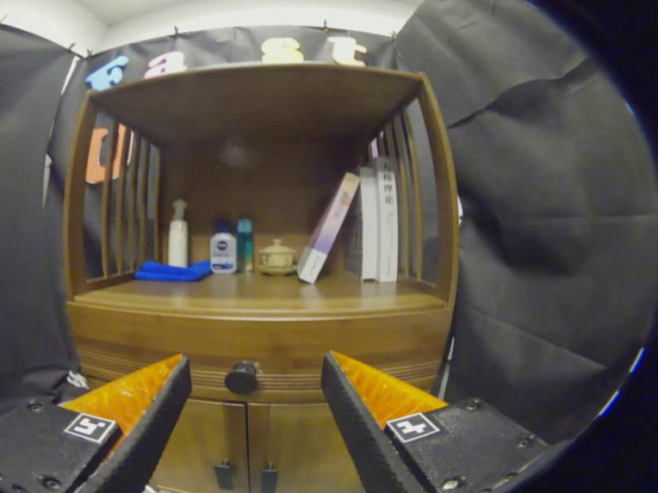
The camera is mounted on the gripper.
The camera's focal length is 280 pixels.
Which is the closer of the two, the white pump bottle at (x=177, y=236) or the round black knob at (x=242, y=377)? round black knob
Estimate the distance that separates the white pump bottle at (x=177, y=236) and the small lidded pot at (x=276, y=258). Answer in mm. 240
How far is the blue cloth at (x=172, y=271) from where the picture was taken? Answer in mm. 478
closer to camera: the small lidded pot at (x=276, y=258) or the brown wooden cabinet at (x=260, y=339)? brown wooden cabinet
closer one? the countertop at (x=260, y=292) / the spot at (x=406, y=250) countertop at (x=260, y=292)
